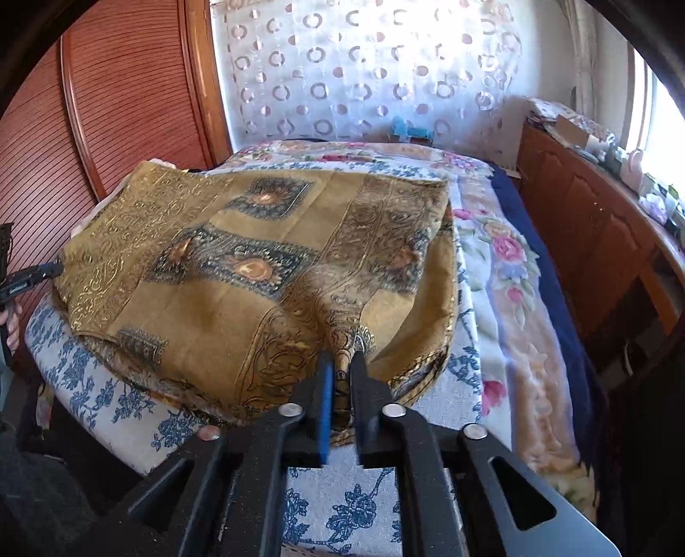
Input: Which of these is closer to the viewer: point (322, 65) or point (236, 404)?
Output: Should be point (236, 404).
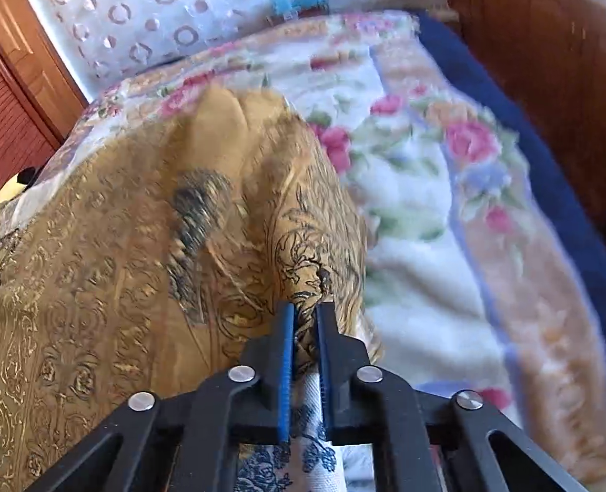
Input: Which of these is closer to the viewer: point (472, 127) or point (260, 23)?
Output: Should be point (472, 127).
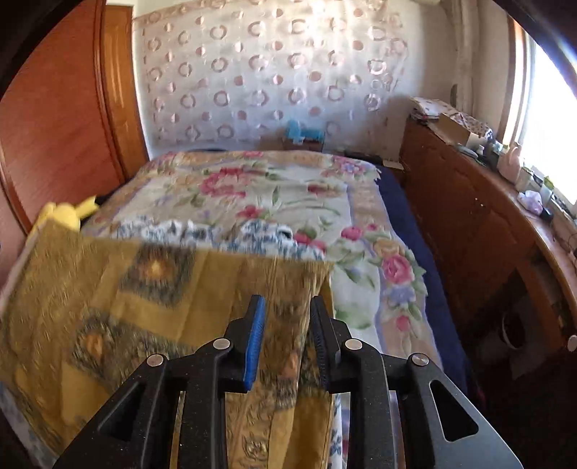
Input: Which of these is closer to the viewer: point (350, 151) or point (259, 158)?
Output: Should be point (259, 158).
